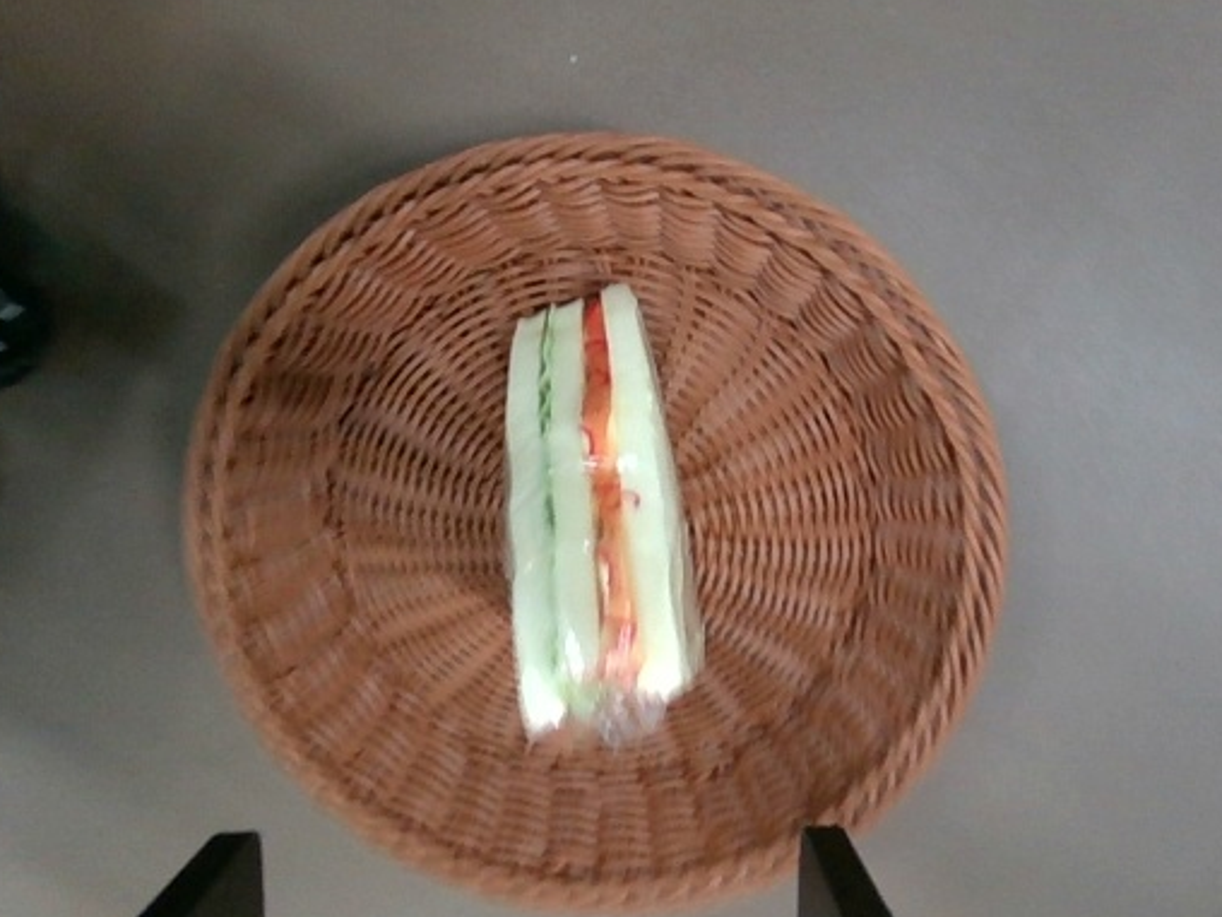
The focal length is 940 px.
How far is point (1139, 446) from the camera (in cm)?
37.0
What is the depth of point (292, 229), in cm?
35.7
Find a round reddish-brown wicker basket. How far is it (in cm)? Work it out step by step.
Pixel: (835, 448)
Edge pixels: (268, 740), (922, 304)
Size in the image = √((922 − 268)² + (740 − 304)²) = 786 px
True size ≈ 28.5 cm
Distance = focal length × true size ÷ size in the image = 940 × 28.5 ÷ 786 = 34.1 cm
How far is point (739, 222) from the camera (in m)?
0.309
